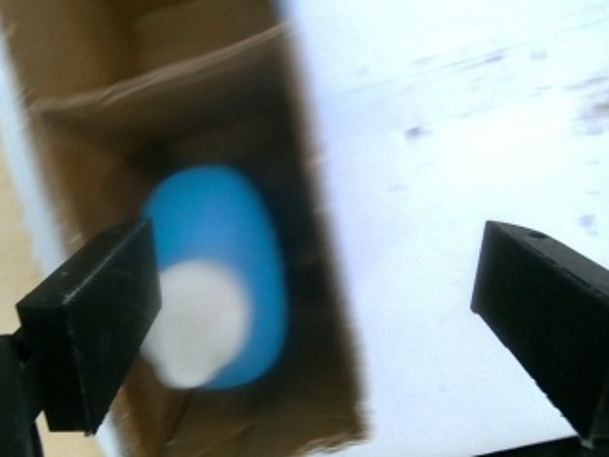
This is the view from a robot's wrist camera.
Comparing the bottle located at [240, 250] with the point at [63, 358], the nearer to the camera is the point at [63, 358].
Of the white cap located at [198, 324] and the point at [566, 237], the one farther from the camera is the point at [566, 237].
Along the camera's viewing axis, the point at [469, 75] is thirty centimetres out.
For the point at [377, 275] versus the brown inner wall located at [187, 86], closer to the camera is the brown inner wall located at [187, 86].
